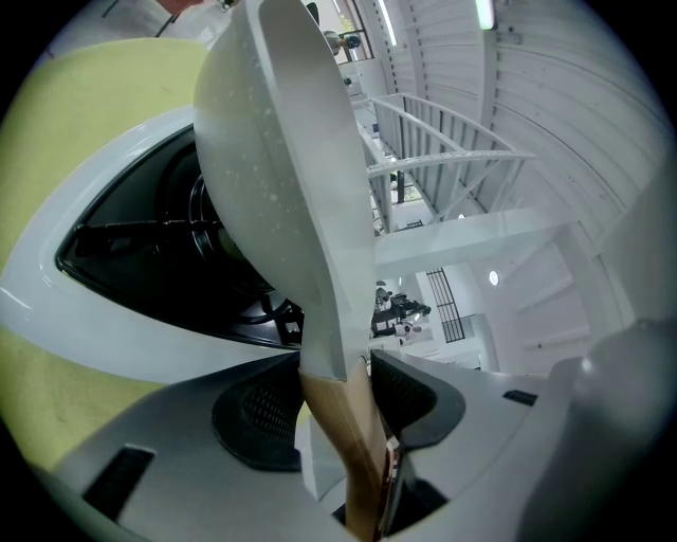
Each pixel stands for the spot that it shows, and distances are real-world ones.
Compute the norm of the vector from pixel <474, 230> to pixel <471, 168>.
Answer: I'd say 667 mm.
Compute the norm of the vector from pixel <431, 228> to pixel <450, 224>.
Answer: I'd say 136 mm.
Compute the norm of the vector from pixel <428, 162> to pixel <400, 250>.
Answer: I'd say 510 mm.
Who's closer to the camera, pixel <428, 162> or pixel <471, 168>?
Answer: Pretty sure it's pixel <428, 162>.
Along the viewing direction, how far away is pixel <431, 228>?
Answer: I'd estimate 931 mm.
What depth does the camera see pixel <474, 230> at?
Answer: That's 829 mm.
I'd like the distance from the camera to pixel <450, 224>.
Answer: 897 mm or so.
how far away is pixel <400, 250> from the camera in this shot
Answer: Around 939 mm.
